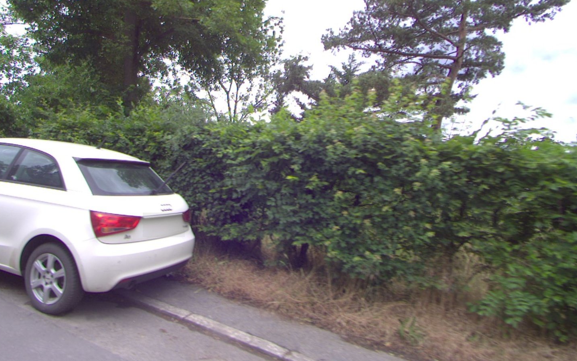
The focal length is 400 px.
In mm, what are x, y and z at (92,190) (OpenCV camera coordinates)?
(-1733, 83, 3356)

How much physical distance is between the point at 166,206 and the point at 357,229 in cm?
194

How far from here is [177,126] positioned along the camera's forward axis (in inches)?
205

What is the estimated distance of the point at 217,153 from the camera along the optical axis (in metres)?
4.86

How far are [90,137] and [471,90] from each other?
206 inches

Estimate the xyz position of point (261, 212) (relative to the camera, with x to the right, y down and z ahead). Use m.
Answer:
(-0.35, 0.39, 5.08)

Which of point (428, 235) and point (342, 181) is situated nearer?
point (428, 235)

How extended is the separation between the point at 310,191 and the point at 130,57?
23.4ft

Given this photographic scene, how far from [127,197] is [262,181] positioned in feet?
4.96

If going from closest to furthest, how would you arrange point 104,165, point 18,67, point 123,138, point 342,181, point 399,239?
point 104,165 < point 399,239 < point 342,181 < point 123,138 < point 18,67

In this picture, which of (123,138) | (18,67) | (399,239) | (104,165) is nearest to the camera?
(104,165)

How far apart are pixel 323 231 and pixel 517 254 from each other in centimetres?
176

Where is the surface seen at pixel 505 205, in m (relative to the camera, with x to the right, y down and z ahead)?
(1.91, 0.21, 3.71)

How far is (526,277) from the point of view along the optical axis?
3.60 metres

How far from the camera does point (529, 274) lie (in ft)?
11.3

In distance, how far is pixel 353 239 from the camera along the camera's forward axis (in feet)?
13.4

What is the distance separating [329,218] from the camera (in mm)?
4188

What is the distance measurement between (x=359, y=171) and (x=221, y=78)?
30.8 feet

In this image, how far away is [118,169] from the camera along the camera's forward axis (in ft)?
12.7

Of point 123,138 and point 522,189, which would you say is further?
point 123,138

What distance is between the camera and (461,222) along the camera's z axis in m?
3.96

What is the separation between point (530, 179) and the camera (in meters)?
3.62
